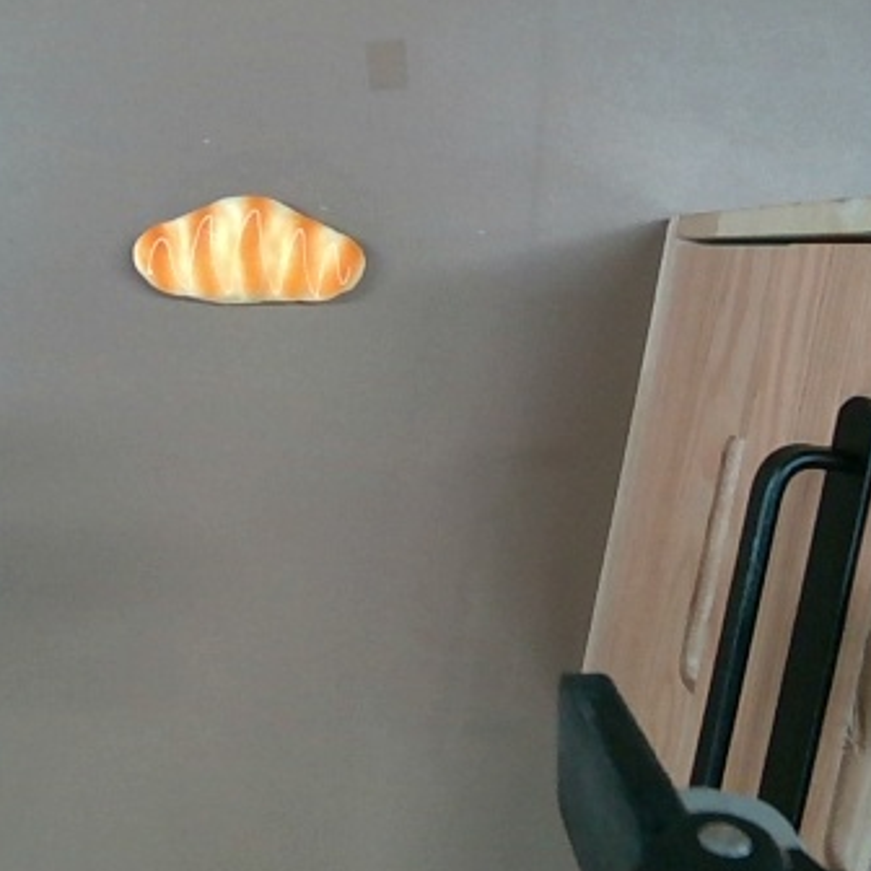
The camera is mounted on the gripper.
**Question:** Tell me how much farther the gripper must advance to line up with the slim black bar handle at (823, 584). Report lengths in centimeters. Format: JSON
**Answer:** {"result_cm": 19}

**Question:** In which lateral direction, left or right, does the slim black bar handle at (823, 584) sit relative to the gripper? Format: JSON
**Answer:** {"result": "right"}

